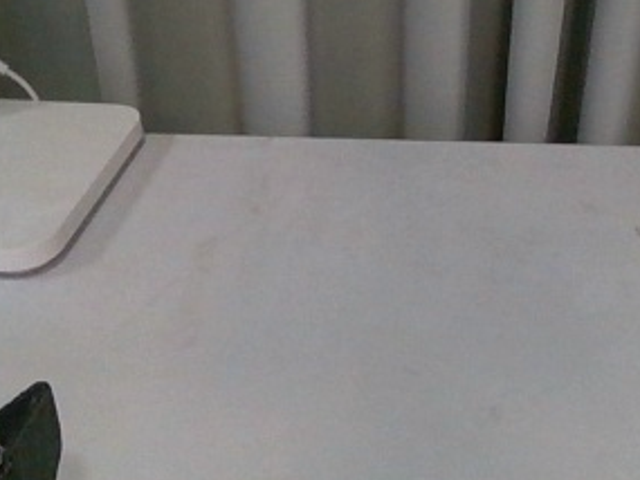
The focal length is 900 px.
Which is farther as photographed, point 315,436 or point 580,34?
point 580,34

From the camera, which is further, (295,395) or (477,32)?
(477,32)

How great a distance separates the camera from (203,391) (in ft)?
1.168

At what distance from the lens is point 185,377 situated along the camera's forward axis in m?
0.363

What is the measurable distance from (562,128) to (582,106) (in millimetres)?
24

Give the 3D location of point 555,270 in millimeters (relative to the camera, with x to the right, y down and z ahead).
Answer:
(110, 14, 417)

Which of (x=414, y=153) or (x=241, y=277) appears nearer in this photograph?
(x=241, y=277)

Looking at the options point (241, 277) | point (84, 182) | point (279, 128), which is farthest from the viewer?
point (279, 128)

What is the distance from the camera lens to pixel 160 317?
1.298 feet

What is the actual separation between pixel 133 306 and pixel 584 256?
8.36 inches

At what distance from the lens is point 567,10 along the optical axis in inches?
21.16

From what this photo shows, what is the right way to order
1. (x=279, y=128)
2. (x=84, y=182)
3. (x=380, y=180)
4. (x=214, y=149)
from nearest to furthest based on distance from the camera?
(x=84, y=182) < (x=380, y=180) < (x=214, y=149) < (x=279, y=128)

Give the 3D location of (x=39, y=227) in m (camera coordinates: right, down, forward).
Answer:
(-0.133, -0.006, 0.426)

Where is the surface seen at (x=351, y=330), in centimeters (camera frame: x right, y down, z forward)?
(1.4, 3.9, 38.4)

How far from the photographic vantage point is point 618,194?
474 millimetres

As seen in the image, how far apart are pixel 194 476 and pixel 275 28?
313mm

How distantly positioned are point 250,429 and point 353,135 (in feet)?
0.993

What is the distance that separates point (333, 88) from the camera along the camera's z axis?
585 mm

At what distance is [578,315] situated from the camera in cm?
38.8

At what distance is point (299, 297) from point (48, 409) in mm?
307

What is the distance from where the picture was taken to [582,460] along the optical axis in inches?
12.57

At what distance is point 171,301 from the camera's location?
0.406 meters

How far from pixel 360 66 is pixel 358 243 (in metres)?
0.176
